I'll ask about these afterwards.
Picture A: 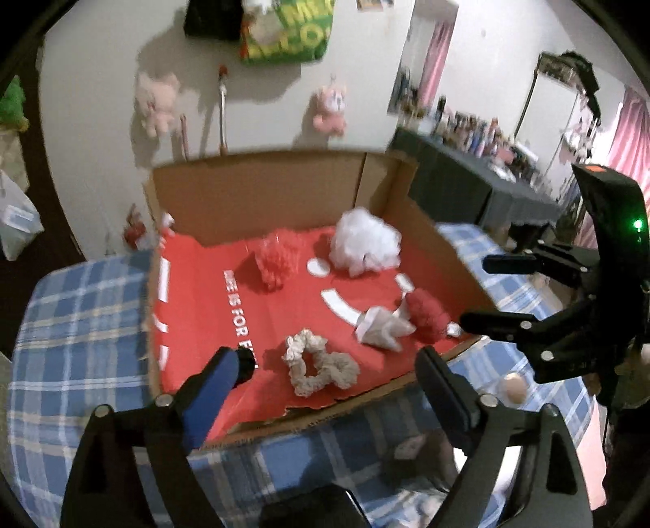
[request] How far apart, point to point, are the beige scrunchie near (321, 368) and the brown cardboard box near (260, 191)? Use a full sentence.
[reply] As the crow flies, the beige scrunchie near (321, 368) to the brown cardboard box near (260, 191) is 23.0 cm.
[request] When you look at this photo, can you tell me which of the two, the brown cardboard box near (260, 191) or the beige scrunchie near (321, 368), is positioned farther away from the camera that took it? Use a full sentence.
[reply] Measured from the camera, the farther of the brown cardboard box near (260, 191) and the beige scrunchie near (321, 368) is the brown cardboard box.
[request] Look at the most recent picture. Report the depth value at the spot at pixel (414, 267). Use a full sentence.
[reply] The spot at pixel (414, 267) lies at roughly 36.2 cm from the camera.
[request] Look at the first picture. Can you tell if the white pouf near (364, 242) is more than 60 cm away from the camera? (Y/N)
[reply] N
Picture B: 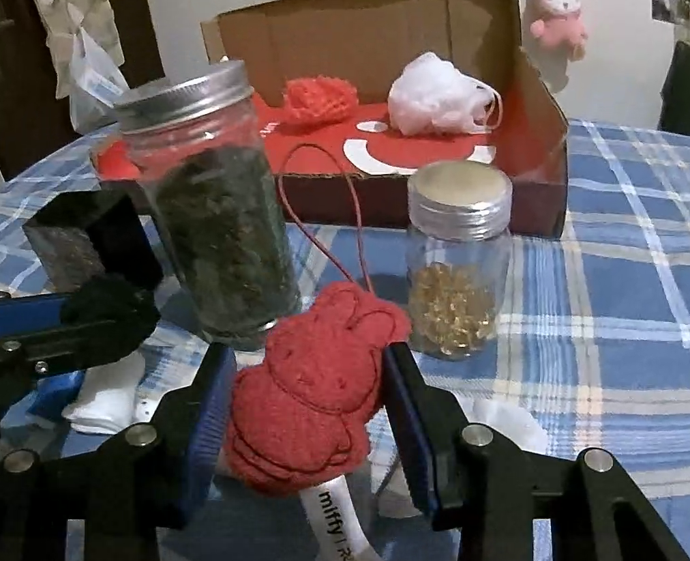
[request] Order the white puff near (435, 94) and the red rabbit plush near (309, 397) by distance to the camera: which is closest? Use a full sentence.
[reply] Of the white puff near (435, 94) and the red rabbit plush near (309, 397), the shallower in depth is the red rabbit plush.
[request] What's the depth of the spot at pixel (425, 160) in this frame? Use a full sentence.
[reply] Relative to the camera, the spot at pixel (425, 160) sits at a depth of 33.9 cm.
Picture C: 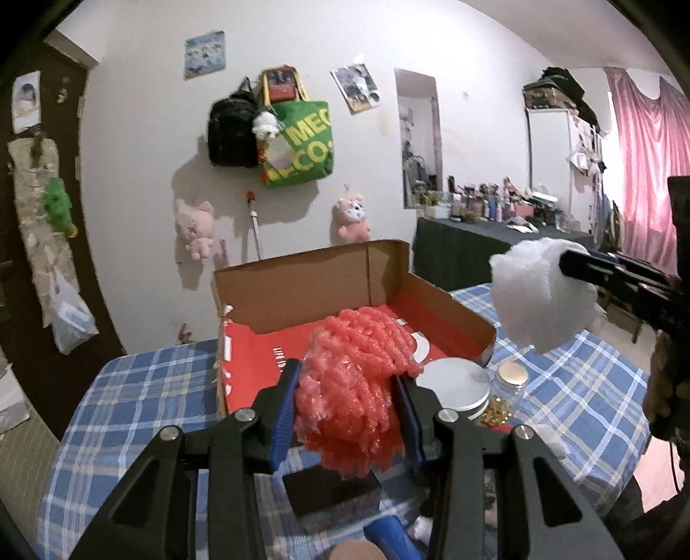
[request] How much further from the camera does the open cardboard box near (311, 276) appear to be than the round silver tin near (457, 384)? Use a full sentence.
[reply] How much farther the open cardboard box near (311, 276) is than the round silver tin near (457, 384) from the camera: 30.4 cm.
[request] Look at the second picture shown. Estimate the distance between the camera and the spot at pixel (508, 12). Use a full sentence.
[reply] The depth of the spot at pixel (508, 12) is 35.1 cm.
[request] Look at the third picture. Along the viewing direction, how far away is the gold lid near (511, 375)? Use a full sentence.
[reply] In camera coordinates, the gold lid near (511, 375) has a depth of 23.1 cm.
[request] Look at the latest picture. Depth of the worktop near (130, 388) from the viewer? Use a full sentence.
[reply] Looking through the camera, the worktop near (130, 388) is about 33.0 cm away.
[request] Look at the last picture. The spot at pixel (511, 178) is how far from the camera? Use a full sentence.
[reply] The distance from the camera to the spot at pixel (511, 178) comes out to 161.3 cm.
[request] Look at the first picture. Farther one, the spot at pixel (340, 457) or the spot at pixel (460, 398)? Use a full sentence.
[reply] Between the spot at pixel (460, 398) and the spot at pixel (340, 457), the one that lies farther from the camera is the spot at pixel (340, 457).
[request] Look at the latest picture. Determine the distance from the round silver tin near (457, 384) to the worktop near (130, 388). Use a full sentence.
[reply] As the crow flies, the round silver tin near (457, 384) to the worktop near (130, 388) is 49.5 cm.
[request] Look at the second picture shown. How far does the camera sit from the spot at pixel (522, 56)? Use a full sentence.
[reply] The spot at pixel (522, 56) has a depth from the camera of 33.2 cm.
